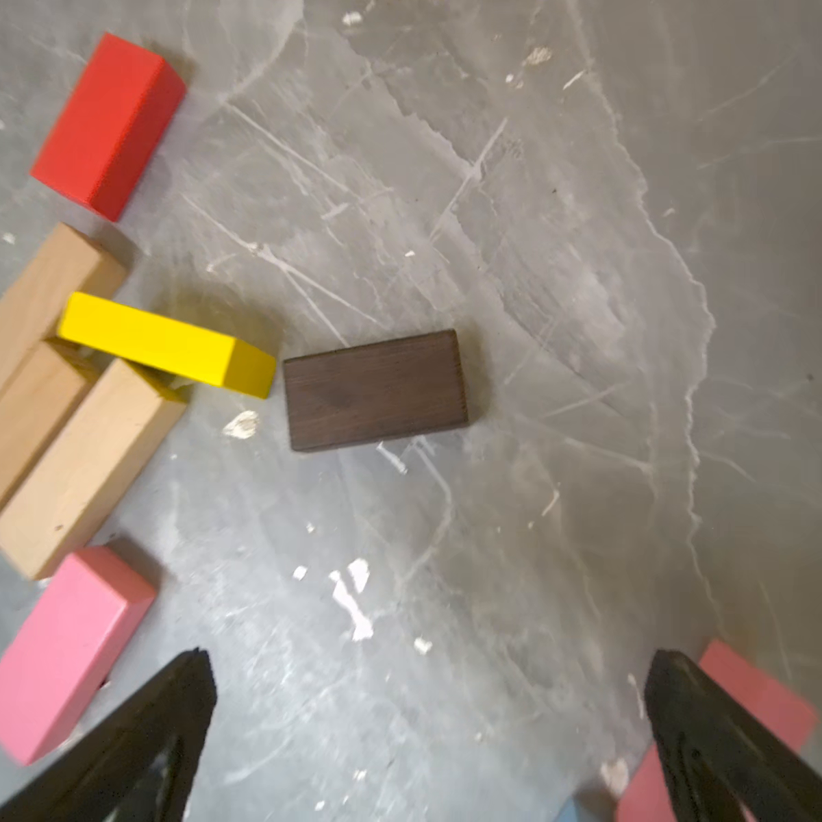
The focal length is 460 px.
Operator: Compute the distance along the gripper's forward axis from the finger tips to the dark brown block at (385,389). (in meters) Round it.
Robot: 0.08
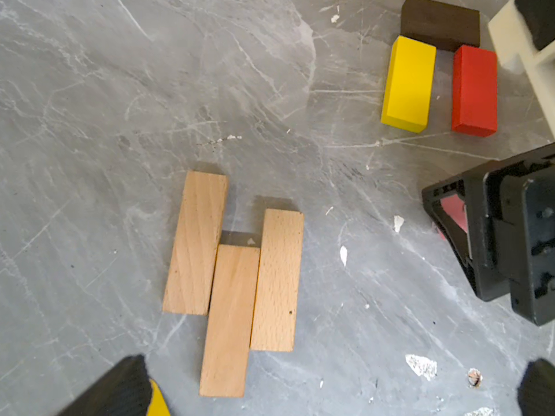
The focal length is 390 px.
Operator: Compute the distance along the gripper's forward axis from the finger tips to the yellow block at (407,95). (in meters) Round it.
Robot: 0.20
